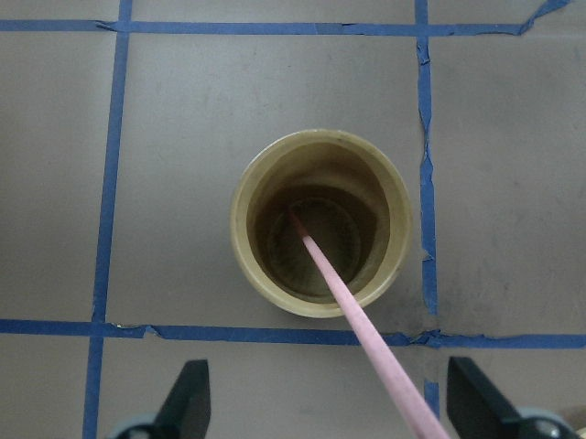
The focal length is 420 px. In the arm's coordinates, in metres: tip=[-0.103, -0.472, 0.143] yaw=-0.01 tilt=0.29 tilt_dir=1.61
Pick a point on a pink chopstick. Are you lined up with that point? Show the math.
Pink chopstick: at (416, 412)
Where the gripper would land: (316, 340)
Gap right in the picture ≈ 0.022 m
Gap up in the picture ≈ -0.003 m
Picture right, in the arm's axes = (cos(yaw), sin(yaw)) = (cos(-0.01), sin(-0.01)) = (1.000, -0.010)
Picture up, in the arm's axes = (-sin(yaw), cos(yaw)) = (0.010, 1.000)
Move = gap right × picture right + gap up × picture up = 0.022 × (1.000, -0.010) + (-0.003) × (0.010, 1.000) = (0.022, -0.003) m
New position = tip + move = (-0.103, -0.472) + (0.022, -0.003) = (-0.081, -0.475) m
Length of the move = √(0.022² + (-0.003)²) = 0.022 m
Lined up (within 0.02 m)? 0.022 ≥ 0.02, so no
